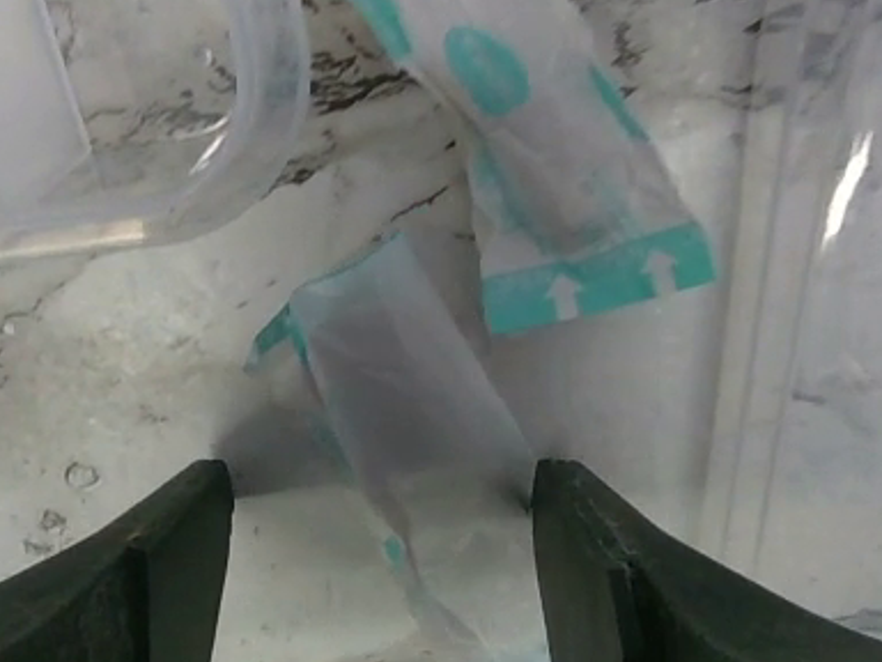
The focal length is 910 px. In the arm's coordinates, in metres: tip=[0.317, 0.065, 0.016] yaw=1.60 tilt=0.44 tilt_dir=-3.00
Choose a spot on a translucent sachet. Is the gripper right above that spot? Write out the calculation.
Translucent sachet: pixel (419, 453)
Going straight down, the gripper lands at: (381, 476)
Gap right in the image ≈ 0.006 m
Gap up in the image ≈ 0.005 m
Image right, in the arm's axes = (cos(yaw), sin(yaw)) = (cos(1.60), sin(1.60)) = (-0.029, 1.000)
Image up, in the arm's axes = (-sin(yaw), cos(yaw)) = (-1.000, -0.029)
Move = gap right × image right + gap up × image up = 0.006 × (-0.029, 1.000) + 0.005 × (-1.000, -0.029) = (-0.005, 0.006) m
Target = tip + move = (0.317, 0.065) + (-0.005, 0.006) = (0.312, 0.071) m
Length of the move = √((-0.005)² + 0.006²) = 0.008 m
Lined up (within 0.02 m)? 0.008 < 0.02, so yes
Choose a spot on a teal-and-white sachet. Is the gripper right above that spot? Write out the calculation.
Teal-and-white sachet: pixel (534, 109)
Going straight down, the gripper lands at: (381, 476)
Gap right in the image ≈ 0.021 m
Gap up in the image ≈ 0.061 m
Image right, in the arm's axes = (cos(yaw), sin(yaw)) = (cos(1.60), sin(1.60)) = (-0.029, 1.000)
Image up, in the arm's axes = (-sin(yaw), cos(yaw)) = (-1.000, -0.029)
Move = gap right × image right + gap up × image up = 0.021 × (-0.029, 1.000) + 0.061 × (-1.000, -0.029) = (-0.062, 0.019) m
Target = tip + move = (0.317, 0.065) + (-0.062, 0.019) = (0.255, 0.084) m
Length of the move = √((-0.062)² + 0.019²) = 0.065 m
Lined up (within 0.02 m)? 0.065 ≥ 0.02, so no
